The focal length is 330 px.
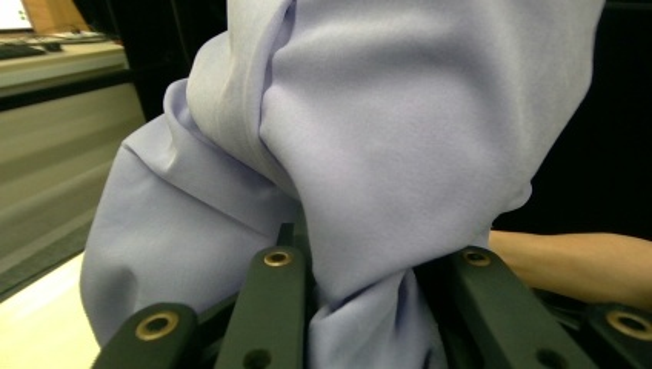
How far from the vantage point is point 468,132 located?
6.3 centimetres

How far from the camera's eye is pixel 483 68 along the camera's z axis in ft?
0.201

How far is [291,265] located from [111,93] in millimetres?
1703

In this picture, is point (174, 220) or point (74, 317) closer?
point (174, 220)

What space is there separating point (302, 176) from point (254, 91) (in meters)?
0.022

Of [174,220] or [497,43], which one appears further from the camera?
[174,220]

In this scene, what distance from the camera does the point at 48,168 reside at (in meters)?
1.291

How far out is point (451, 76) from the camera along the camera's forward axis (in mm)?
63

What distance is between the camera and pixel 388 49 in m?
0.063

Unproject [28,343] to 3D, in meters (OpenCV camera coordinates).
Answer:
(-0.333, 0.178, 0.372)

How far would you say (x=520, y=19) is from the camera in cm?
6.2

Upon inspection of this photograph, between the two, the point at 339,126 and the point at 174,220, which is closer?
the point at 339,126

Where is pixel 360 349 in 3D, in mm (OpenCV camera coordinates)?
(7, 32, 65)

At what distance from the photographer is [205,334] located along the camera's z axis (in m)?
0.067

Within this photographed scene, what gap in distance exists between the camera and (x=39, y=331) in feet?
1.261

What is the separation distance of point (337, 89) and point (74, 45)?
1.924 m

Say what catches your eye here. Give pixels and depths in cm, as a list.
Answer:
- fabric (385, 139): 6.4 cm

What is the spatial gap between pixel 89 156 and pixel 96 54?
432 mm
